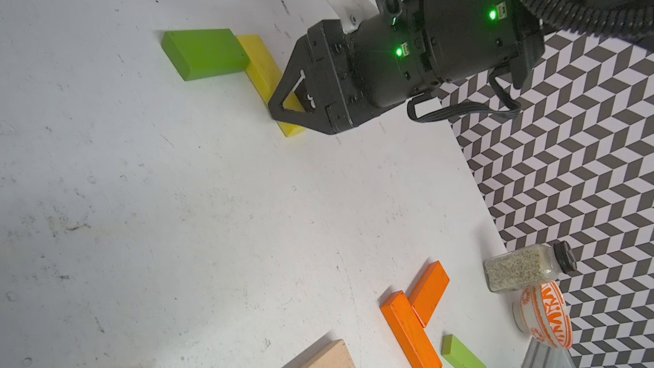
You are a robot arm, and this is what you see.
For a two-finger grasp, how wide is the green block at x=206, y=53? Roughly is fine.
around 4 cm
Check the length of the green block at x=206, y=53. Roughly is fine.
around 6 cm
Is it the green block at x=206, y=53 or the spice jar at x=532, y=265 that's closer to the camera?
the green block
